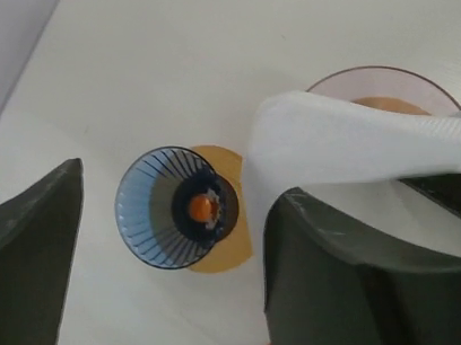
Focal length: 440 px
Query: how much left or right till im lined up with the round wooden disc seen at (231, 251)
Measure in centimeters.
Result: 5.9 cm to the right, roughly.
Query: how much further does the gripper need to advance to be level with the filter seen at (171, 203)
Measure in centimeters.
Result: Approximately 12.5 cm.
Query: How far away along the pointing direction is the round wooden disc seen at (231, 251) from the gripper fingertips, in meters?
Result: Roughly 0.077 m.
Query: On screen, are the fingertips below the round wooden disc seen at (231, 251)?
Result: No.
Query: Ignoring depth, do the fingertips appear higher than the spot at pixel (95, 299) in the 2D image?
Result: Yes.
